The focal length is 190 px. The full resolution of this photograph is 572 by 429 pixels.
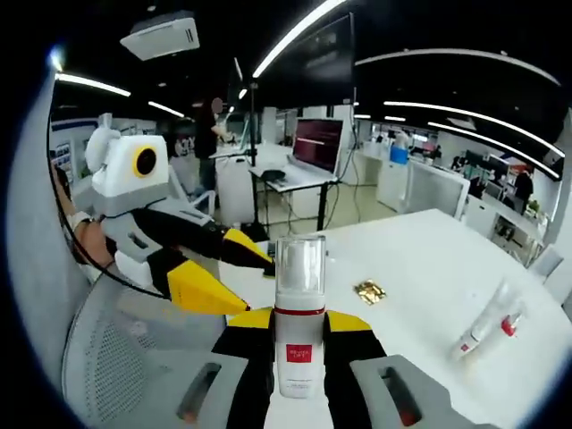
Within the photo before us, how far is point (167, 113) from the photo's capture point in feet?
11.32

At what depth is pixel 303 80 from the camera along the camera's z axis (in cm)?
63.4

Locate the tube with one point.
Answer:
(484, 327)

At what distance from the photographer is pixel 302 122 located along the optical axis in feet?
2.73

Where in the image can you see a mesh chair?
(117, 357)

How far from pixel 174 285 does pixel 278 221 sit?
2.12m

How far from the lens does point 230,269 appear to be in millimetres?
432

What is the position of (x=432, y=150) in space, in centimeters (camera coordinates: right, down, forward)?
(405.4, -222.5, 436.1)

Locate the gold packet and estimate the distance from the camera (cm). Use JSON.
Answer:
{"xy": [368, 290], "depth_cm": 38.9}

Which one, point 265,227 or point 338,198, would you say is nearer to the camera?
point 265,227

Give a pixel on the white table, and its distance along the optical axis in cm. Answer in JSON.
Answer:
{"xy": [429, 259], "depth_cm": 49.4}

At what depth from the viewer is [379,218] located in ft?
8.14

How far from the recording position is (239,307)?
96mm

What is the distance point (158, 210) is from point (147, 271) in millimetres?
73

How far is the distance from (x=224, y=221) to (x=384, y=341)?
184.8 cm

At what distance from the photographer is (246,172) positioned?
1.67 m

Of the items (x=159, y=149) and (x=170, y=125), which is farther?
(x=170, y=125)

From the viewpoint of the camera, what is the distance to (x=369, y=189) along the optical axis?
145.20 inches

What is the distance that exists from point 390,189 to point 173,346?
3081mm

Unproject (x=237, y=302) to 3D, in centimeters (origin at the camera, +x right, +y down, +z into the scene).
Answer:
(-3.5, 4.5, 9.7)

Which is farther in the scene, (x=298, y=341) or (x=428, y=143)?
(x=428, y=143)

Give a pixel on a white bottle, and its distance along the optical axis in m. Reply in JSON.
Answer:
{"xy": [298, 344], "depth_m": 0.092}
